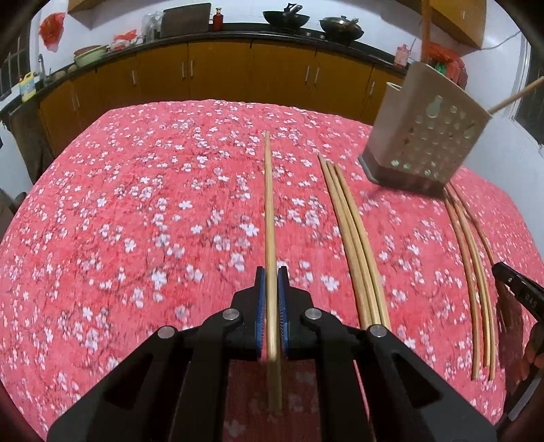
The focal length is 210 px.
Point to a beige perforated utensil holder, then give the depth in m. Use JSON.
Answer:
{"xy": [425, 132], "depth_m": 0.154}

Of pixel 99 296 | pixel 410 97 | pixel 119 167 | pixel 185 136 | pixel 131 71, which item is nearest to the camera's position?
pixel 99 296

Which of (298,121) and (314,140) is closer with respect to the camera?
(314,140)

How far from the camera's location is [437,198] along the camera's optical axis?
0.22 meters

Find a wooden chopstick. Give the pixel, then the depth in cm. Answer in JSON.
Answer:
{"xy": [269, 211], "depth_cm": 16.0}

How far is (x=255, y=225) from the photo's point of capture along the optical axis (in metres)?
0.15

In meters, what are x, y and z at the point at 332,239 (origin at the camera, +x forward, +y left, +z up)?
(0.155, -0.046, -0.014)

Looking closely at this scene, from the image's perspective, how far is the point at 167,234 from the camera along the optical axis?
0.458 ft

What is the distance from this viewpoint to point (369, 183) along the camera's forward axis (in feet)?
0.69

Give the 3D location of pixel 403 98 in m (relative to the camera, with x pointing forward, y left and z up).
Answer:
(0.141, -0.121, 0.113)

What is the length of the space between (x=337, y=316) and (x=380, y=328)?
58mm

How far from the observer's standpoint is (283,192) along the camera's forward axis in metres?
0.18

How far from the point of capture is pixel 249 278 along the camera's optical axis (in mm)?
128

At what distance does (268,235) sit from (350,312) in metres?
0.08

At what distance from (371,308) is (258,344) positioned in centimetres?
9.1

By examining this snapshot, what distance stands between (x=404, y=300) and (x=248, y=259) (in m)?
0.12

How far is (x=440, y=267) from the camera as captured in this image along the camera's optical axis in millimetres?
147

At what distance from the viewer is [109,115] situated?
0.28 metres

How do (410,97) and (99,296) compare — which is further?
(410,97)
